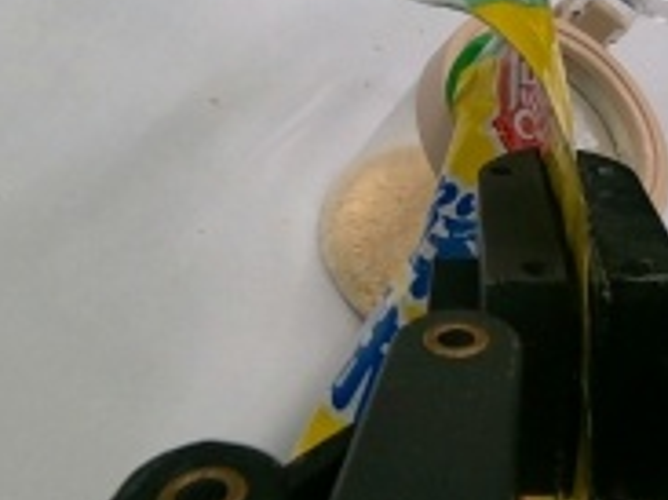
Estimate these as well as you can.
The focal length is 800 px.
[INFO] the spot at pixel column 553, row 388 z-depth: 84 mm.
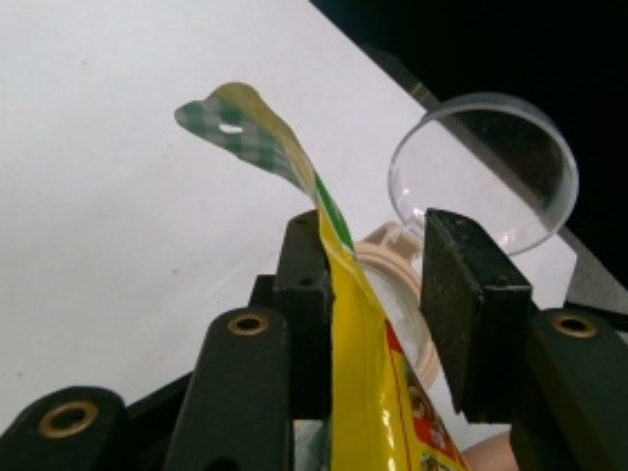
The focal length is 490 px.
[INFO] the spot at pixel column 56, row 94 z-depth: 302 mm.
